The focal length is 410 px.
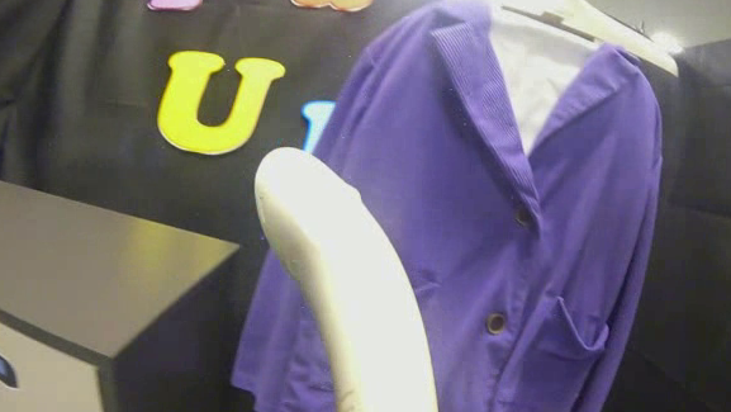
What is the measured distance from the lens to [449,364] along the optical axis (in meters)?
0.38

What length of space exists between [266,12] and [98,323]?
3.251 ft

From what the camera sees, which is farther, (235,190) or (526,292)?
(235,190)

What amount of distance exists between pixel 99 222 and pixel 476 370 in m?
0.48

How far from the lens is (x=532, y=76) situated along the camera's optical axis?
0.41 meters

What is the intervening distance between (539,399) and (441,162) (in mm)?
316

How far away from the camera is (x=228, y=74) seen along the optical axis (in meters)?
0.95

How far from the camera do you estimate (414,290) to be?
0.40 m

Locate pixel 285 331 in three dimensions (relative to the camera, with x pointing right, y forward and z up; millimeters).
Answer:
(-87, 417, -150)

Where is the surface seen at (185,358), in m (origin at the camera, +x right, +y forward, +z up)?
(-0.182, 0.358, -0.163)

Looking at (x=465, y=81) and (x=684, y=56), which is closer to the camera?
(x=465, y=81)

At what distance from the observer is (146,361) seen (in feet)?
0.87

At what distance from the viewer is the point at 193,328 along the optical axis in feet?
1.23

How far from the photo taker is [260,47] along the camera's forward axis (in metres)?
0.96

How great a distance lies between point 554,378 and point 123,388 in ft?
1.38

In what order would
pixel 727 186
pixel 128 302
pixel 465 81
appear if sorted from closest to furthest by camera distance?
pixel 128 302, pixel 465 81, pixel 727 186

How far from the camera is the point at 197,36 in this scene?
930 millimetres

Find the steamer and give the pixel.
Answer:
(361, 383)
